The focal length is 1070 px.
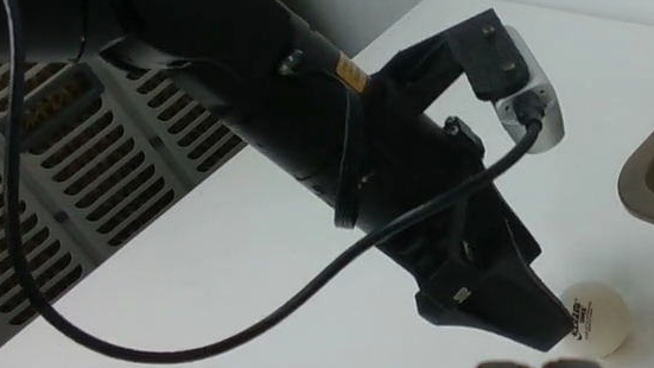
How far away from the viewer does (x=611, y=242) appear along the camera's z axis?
2.006 feet

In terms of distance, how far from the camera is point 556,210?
2.162 feet

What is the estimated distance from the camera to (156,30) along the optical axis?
0.402 m

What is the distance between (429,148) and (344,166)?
0.159 ft

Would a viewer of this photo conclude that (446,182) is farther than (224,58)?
Yes

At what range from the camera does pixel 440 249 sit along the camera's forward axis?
463mm

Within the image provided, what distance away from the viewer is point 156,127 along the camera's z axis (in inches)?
48.64

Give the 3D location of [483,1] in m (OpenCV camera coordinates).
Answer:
(0.133, -0.157, 0.915)

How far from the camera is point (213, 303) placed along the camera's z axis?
771mm

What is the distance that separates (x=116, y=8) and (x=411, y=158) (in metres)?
0.135

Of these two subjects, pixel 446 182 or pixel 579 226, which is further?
pixel 579 226

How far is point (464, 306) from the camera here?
1.517ft

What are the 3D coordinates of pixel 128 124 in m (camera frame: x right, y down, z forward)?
(-0.210, -0.065, 1.212)

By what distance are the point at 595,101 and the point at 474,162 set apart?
26.6 centimetres

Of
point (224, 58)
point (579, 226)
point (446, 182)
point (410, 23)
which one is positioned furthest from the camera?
point (410, 23)

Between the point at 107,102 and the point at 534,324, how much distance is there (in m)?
0.795

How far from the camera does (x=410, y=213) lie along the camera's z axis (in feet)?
1.504

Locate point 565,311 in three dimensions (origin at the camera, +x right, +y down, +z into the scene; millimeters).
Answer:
(111, 60, 496)

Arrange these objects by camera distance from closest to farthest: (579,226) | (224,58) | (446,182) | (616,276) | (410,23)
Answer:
(224,58) → (446,182) → (616,276) → (579,226) → (410,23)

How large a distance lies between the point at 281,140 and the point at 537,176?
30.1 cm

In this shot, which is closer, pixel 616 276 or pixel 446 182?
pixel 446 182

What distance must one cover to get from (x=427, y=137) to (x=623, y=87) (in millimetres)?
298

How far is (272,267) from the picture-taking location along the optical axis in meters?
0.764
